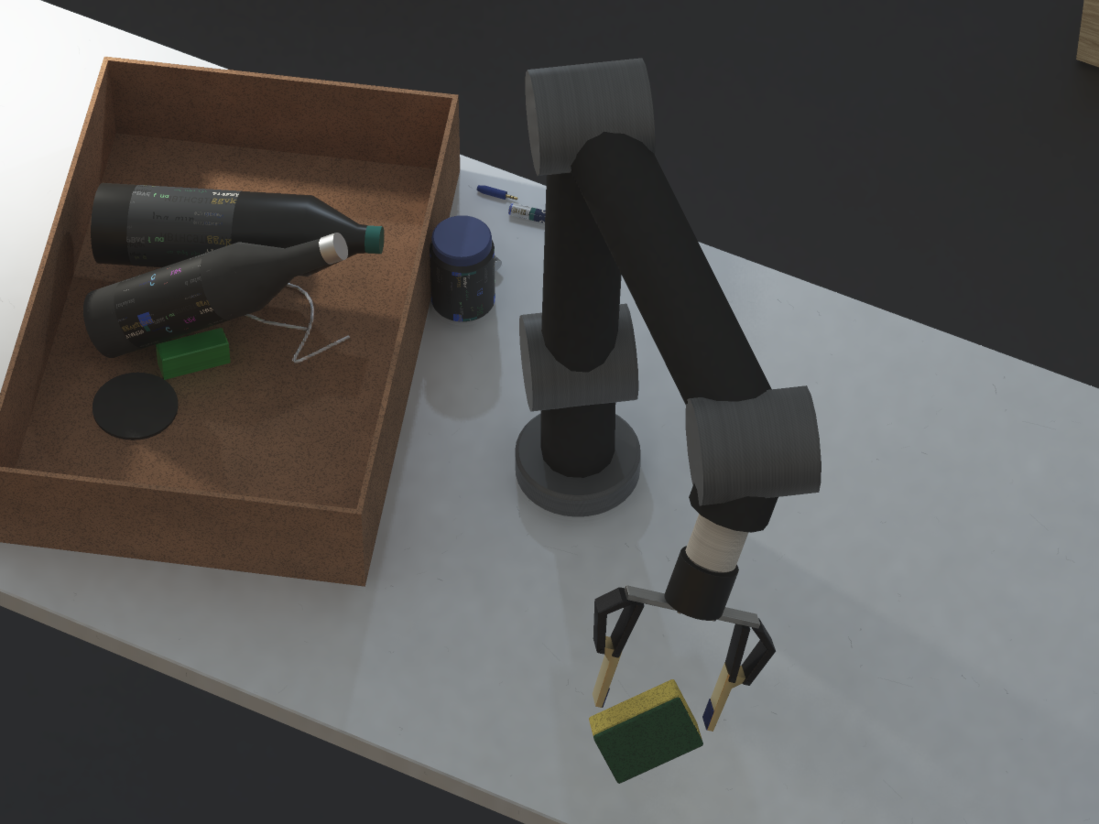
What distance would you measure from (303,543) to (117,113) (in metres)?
0.679

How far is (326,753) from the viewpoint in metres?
5.047

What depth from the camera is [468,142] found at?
5.686m

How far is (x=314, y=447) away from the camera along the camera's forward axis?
4558 mm

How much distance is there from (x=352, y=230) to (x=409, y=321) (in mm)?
134

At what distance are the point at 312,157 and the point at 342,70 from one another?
3.140 feet

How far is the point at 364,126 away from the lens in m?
4.784

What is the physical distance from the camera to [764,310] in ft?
15.374

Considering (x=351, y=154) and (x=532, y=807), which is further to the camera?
(x=351, y=154)

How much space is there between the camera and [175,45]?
5802 mm

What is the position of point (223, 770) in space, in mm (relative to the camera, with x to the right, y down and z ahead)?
(-382, 421, 5031)

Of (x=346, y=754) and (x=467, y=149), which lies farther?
(x=467, y=149)

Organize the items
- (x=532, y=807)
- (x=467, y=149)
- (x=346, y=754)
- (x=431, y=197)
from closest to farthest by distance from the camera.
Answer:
(x=532, y=807) → (x=431, y=197) → (x=346, y=754) → (x=467, y=149)

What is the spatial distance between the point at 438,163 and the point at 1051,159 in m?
1.274

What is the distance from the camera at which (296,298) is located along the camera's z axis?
4694 mm

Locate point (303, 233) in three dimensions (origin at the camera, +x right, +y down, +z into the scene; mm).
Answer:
(-263, -191, 4588)

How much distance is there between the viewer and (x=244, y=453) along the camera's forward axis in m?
4.552
